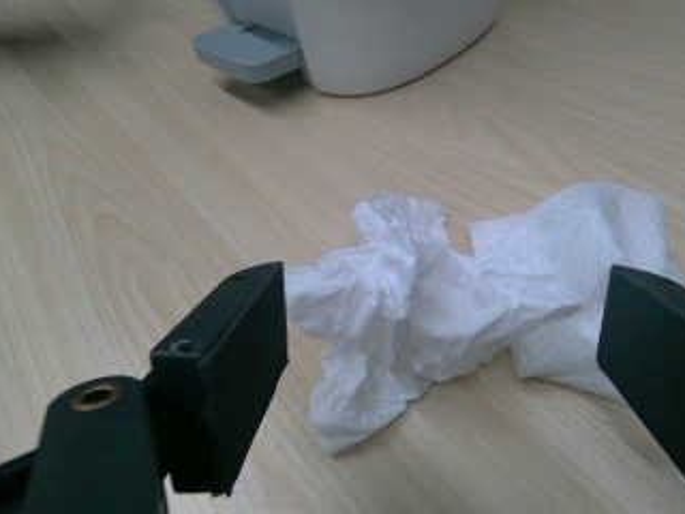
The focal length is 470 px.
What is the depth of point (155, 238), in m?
0.21
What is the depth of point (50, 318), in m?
0.19
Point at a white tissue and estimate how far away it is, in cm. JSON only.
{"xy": [416, 307], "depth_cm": 13.6}
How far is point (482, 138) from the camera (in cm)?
24.4
